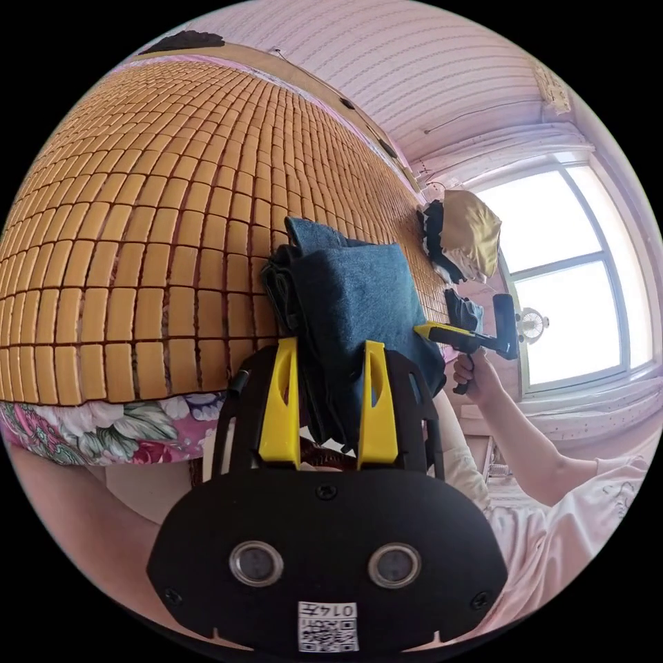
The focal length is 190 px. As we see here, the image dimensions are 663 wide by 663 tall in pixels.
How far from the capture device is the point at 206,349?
0.170 metres

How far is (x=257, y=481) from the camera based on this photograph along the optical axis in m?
0.047

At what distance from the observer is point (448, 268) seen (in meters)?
0.924

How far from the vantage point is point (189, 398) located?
14.9 cm

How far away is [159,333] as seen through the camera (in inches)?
5.43

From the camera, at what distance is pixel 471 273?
851 millimetres

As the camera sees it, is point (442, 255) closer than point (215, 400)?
No

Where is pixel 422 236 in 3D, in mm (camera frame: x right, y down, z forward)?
(481, -563, 923)

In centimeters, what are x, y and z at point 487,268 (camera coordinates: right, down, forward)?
(74.7, -34.6, 74.3)

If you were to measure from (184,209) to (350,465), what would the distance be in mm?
673

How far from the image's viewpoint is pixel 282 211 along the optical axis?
0.274m

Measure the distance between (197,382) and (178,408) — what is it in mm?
32

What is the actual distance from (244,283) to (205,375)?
4.47 inches

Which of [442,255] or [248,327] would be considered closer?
[248,327]

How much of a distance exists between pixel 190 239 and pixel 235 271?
6.8cm

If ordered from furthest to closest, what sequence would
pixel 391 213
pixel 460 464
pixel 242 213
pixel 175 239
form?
pixel 391 213
pixel 460 464
pixel 242 213
pixel 175 239

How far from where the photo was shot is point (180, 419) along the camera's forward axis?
0.140 m

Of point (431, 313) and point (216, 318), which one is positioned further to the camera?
point (431, 313)

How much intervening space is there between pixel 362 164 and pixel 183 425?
0.927 metres

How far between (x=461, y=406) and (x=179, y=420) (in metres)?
2.594

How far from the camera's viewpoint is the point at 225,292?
19.4cm

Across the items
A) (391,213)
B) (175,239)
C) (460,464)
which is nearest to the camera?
(175,239)

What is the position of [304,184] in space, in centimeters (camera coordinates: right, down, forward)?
(-6.5, -32.3, 32.8)
